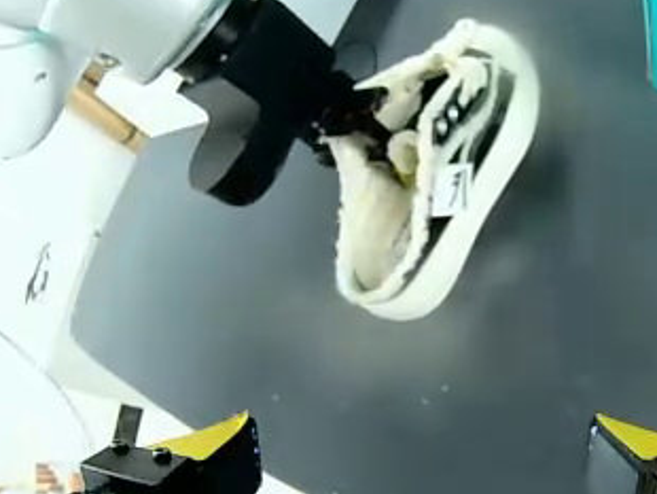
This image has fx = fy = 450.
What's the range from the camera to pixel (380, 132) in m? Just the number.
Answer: 0.307
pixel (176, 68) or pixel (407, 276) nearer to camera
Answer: pixel (176, 68)
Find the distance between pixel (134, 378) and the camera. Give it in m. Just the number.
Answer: 0.496
